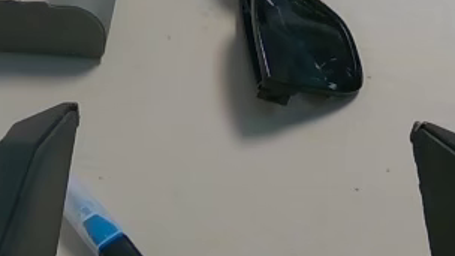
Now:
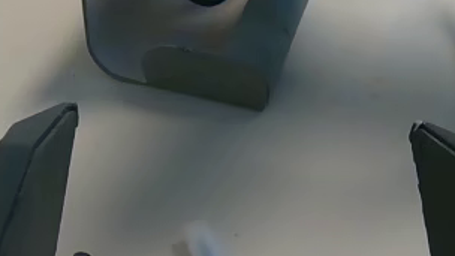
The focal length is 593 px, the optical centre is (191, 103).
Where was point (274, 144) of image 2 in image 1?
[120, 86]
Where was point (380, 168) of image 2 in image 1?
[225, 92]
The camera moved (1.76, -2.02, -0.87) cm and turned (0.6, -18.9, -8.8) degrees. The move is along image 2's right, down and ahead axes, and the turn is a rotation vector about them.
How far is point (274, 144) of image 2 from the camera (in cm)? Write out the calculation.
In image 1: (120, 86)
Lens distortion: small
Corrected for the turn = (120, 86) rotated by (-0.6, 18.9, 8.8) degrees = (320, 96)
Shift in y = 96 - 144 = -48 px
Pixels from centre = 96 - 103 = -7 px
Depth = (focal length * move down - pixels from centre * move ahead) / shift = (593 * (-2.02) - (-7) * (-0.87)) / (-48) = (-1197.86 - 6.09) / (-48) = -1203.95 / (-48) = 25.1 cm
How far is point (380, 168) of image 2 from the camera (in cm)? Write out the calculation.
In image 1: (225, 92)
Lens distortion: small
Corrected for the turn = (225, 92) rotated by (-0.6, 18.9, 8.8) degrees = (433, 119)
Shift in x = 433 - 380 = 53 px
Pixels from centre = 433 - 191 = 242 px
Depth = (focal length * move right - pixels from centre * move ahead) / shift = (593 * 1.76 - 242 * (-0.87)) / 53 = (1043.68 - (-210.54)) / 53 = 1254.22 / 53 = 23.7 cm
